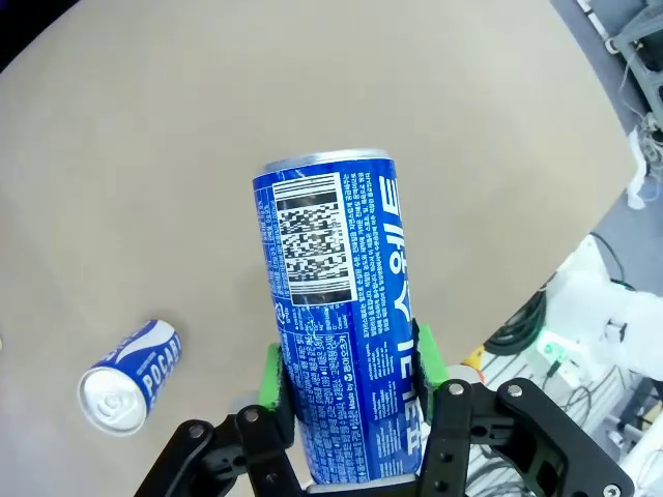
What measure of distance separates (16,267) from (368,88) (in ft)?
1.385

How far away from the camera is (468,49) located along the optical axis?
0.369 metres

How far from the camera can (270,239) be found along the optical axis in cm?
12.3

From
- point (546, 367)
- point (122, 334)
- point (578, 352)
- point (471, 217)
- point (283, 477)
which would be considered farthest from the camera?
point (546, 367)

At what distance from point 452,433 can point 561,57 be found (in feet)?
1.751

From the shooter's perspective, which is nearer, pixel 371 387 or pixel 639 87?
pixel 371 387

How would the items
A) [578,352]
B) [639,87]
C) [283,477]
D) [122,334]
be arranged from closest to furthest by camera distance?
[283,477]
[122,334]
[578,352]
[639,87]

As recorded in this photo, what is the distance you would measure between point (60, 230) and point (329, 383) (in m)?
0.342

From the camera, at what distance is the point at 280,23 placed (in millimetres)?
328

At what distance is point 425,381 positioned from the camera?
0.114 meters

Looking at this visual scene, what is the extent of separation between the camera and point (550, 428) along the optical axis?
8.2 centimetres

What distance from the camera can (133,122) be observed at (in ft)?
1.018

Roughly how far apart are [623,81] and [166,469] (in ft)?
8.786

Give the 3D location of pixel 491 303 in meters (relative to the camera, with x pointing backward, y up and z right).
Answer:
(-0.403, -0.044, 0.175)

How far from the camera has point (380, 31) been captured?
1.142 ft

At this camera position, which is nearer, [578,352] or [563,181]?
[563,181]

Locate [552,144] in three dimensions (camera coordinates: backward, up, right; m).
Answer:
(-0.402, 0.153, 0.270)

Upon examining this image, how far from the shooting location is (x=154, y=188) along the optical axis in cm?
32.2

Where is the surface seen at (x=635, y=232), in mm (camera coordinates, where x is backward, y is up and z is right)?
(-1658, 191, 1693)

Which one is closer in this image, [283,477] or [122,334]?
[283,477]

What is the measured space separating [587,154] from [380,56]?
310mm

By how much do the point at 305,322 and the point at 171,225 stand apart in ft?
0.861

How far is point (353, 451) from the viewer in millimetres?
122
